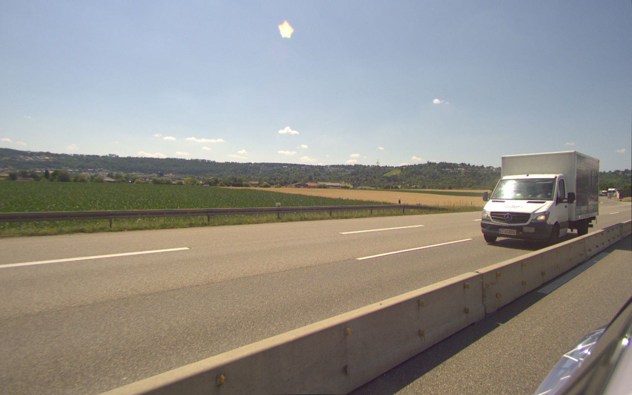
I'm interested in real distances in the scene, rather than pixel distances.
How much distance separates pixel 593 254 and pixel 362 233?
6.74 meters

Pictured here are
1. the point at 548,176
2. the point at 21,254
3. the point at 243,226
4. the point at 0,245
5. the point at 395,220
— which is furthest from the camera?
the point at 395,220

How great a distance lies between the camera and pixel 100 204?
35.9m

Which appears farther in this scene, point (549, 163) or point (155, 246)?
point (549, 163)

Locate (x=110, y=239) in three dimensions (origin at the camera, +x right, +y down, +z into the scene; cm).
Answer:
(-636, 138, 1032)

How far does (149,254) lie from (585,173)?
13.8m

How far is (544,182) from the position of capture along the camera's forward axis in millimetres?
11395

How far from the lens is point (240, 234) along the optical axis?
11.9 m

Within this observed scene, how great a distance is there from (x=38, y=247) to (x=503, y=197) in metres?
13.9

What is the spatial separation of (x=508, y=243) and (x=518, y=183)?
9.19 feet

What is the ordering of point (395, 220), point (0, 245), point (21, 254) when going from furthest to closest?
1. point (395, 220)
2. point (0, 245)
3. point (21, 254)

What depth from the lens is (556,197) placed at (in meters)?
9.93

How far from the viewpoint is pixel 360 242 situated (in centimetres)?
1024

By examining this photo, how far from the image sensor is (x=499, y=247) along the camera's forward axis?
31.4 feet

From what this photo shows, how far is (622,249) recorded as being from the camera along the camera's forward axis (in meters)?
9.38

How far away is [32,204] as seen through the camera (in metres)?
32.6

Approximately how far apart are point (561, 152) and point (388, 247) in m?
7.05

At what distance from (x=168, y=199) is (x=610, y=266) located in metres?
46.1

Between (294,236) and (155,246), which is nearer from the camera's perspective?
(155,246)

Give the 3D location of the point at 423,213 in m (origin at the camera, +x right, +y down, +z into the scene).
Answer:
(8.67, 1.50, 25.41)

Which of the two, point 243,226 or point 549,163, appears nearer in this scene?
point 549,163

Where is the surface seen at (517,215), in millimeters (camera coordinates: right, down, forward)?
(6191, 637, 9833)

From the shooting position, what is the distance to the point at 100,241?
9919 mm
